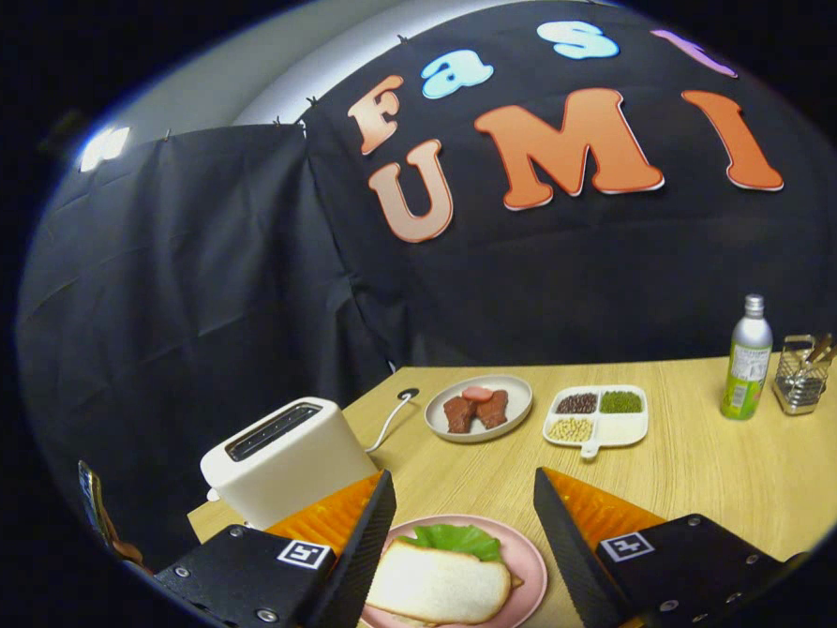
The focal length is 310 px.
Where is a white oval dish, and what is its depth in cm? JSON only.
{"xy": [513, 385], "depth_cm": 61.5}
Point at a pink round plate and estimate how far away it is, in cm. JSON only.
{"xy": [521, 556], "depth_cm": 22.8}
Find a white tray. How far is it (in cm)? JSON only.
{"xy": [617, 427], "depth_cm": 39.4}
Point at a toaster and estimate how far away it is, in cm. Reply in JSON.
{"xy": [291, 457], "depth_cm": 29.9}
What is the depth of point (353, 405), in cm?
75.6
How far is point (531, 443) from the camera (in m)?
0.442
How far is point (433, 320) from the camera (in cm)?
104.0
